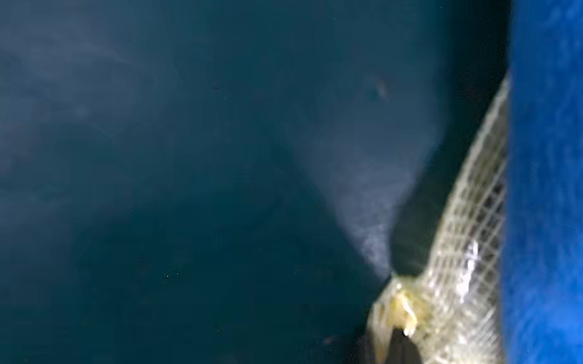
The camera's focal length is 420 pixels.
From the surface at (40, 240) to the surface at (299, 358) it is 0.049 metres.
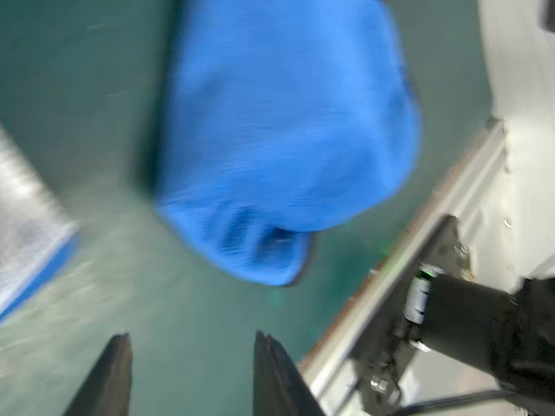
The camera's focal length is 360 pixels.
From the surface at (146, 408) to the surface at (374, 218) it is 0.216 metres.
